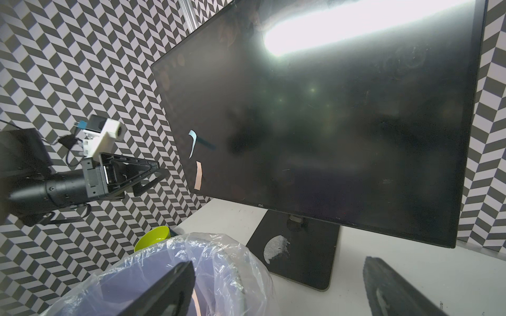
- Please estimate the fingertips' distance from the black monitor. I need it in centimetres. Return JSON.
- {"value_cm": 20.8}
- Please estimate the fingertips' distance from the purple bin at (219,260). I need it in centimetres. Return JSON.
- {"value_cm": 12.9}
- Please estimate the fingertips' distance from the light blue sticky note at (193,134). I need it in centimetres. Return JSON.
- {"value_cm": 41.4}
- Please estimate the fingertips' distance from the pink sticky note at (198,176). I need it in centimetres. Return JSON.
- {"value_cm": 44.3}
